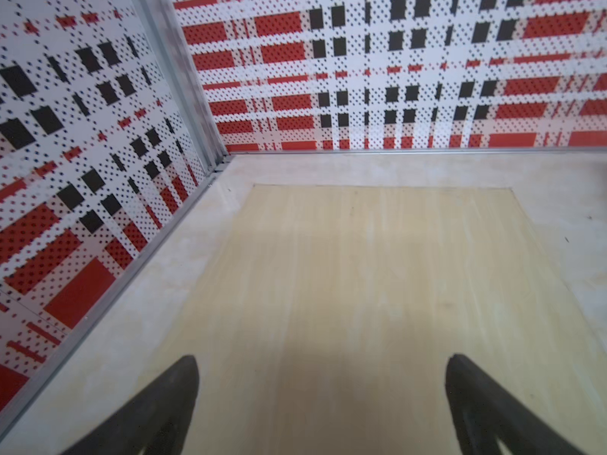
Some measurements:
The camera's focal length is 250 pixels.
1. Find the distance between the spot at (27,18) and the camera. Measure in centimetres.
25.7 centimetres.
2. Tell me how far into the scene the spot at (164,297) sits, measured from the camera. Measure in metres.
0.260 metres.
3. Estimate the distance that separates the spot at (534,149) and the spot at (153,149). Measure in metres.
0.599 metres.
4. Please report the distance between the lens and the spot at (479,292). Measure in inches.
8.0 inches.
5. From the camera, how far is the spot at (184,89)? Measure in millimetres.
421 millimetres.
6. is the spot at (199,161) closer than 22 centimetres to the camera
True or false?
False.
